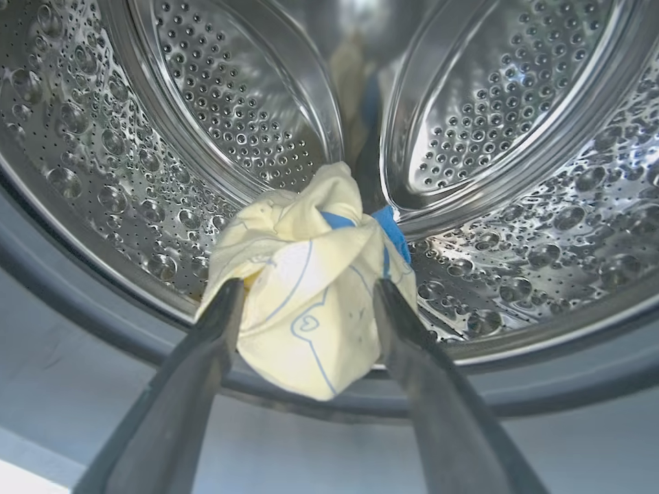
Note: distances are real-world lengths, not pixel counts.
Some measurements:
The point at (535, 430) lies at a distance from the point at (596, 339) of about 4 cm.
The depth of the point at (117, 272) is 17 cm.
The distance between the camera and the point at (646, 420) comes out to 12 cm.
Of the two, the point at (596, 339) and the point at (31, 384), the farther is the point at (596, 339).
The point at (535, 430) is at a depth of 14 cm.
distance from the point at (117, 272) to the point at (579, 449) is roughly 22 cm
